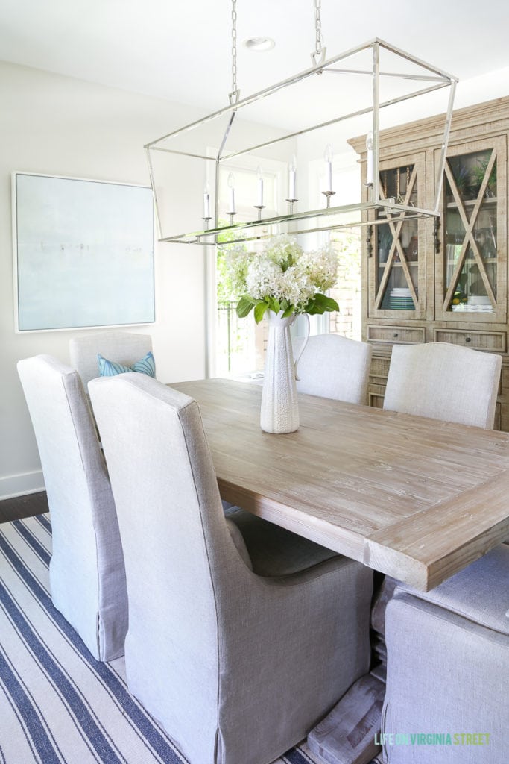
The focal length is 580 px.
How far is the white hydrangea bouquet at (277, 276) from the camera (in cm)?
187.4
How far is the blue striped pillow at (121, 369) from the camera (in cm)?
324.4
